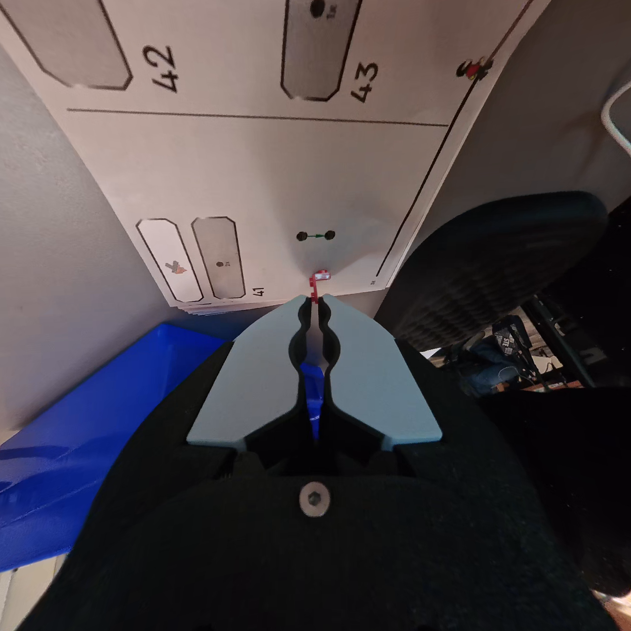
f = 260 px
Input: Of the blue bin seen at (x=85, y=427) and the open instruction booklet seen at (x=239, y=164), which sits deeper in the scene? Reply in plain English.
Output: The blue bin, by depth.
Input: Find out if point (x=592, y=345) is farther than 60 centimetres from the camera
Reply YES or NO.
Output: YES
Input: Say the depth of point (x=380, y=36). Reply in plain English.
Output: Maybe 7.0 centimetres.
Input: which of point (x=580, y=275) and point (x=295, y=135) does the camera see from farther away
Reply in plain English.
Output: Point (x=580, y=275), by depth.
Input: Point (x=271, y=173) is it farther from camera than point (x=312, y=448)? Reply YES or NO.
Output: NO
Input: Let me know the depth of point (x=226, y=136). Reply in plain English.
Output: It's about 8.3 centimetres away.
